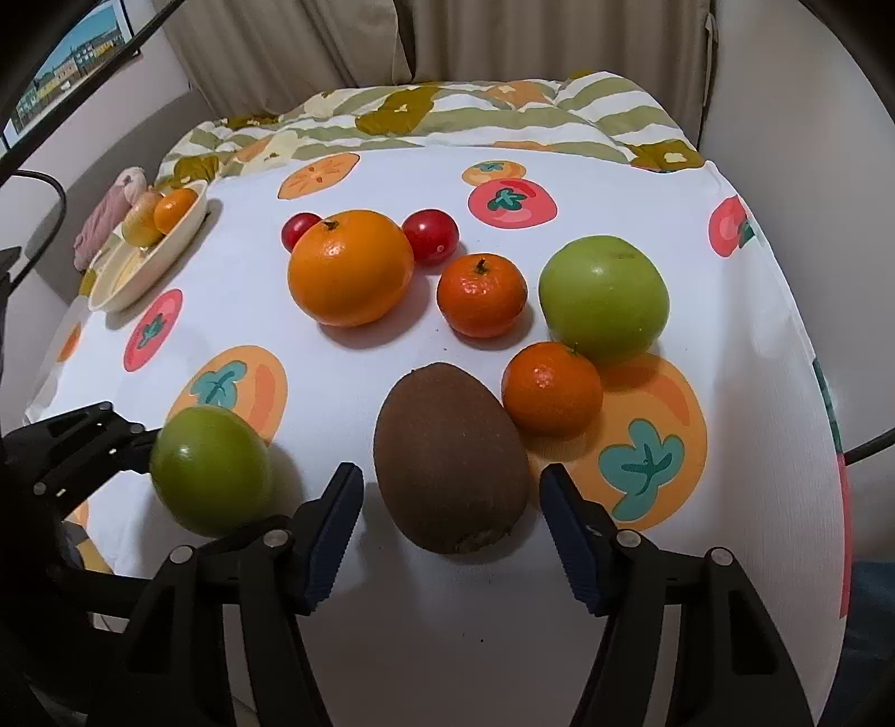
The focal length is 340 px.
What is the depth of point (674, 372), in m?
0.133
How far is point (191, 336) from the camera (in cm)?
19.2
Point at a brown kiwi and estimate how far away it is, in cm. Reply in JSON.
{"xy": [451, 456], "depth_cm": 9.5}
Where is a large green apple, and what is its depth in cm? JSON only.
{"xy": [604, 297], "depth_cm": 10.7}
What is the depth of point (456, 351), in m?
0.154
